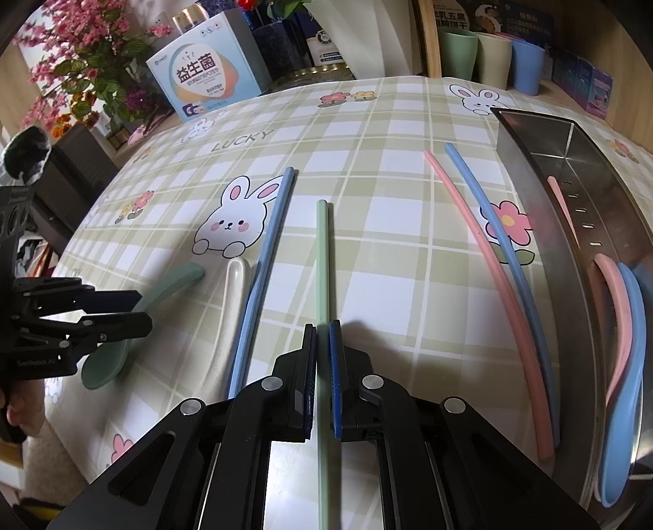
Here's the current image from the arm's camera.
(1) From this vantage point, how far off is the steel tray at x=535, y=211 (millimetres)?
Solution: The depth is 120 mm.
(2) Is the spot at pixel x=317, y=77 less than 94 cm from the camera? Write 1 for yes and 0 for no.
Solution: 1
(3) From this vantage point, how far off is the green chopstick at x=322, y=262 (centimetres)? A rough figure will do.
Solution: Close to 15 cm.
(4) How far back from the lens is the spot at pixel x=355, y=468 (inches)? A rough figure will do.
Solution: Its depth is about 4 in.
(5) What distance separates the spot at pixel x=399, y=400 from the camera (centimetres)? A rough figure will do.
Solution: Its depth is about 7 cm.
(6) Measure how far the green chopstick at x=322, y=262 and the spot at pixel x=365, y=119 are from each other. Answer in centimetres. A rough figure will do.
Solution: Straight line: 19 cm.
